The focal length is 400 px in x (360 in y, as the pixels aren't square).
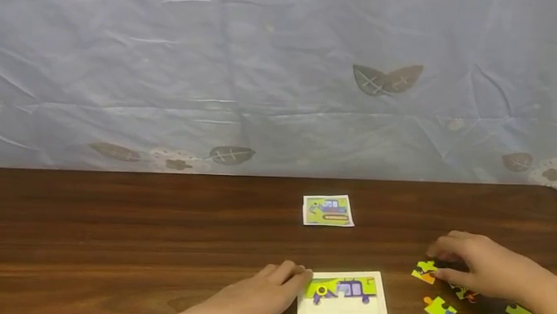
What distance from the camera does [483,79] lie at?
0.495 meters

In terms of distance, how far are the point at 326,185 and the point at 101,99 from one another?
13.55 inches

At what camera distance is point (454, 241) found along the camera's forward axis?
471 millimetres

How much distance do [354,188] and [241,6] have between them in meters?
0.355

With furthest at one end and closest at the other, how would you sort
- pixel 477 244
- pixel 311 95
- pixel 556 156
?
pixel 556 156 → pixel 311 95 → pixel 477 244

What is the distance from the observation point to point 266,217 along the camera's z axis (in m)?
0.610

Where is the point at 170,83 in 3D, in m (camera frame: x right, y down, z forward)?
(-0.129, -0.100, 0.530)

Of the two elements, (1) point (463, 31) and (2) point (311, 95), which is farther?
(2) point (311, 95)

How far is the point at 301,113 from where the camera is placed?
1.825ft

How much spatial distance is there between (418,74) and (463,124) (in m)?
0.132

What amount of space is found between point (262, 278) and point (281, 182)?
0.806 ft

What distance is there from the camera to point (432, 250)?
1.735 feet

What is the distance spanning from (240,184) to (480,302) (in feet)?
1.346

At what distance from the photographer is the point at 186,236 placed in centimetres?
58.7

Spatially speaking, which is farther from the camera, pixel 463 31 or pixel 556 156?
pixel 556 156

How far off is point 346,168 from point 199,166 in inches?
9.19

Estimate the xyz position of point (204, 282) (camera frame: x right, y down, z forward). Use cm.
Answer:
(-9.1, 17.5, 51.9)

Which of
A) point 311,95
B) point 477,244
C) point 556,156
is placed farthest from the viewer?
point 556,156

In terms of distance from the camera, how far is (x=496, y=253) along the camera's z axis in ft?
1.396

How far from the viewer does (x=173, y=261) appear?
548mm

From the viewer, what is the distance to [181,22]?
1.524 feet

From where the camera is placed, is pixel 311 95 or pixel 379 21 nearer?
pixel 379 21

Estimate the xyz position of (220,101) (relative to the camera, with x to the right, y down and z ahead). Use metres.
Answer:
(-0.073, -0.079, 0.542)
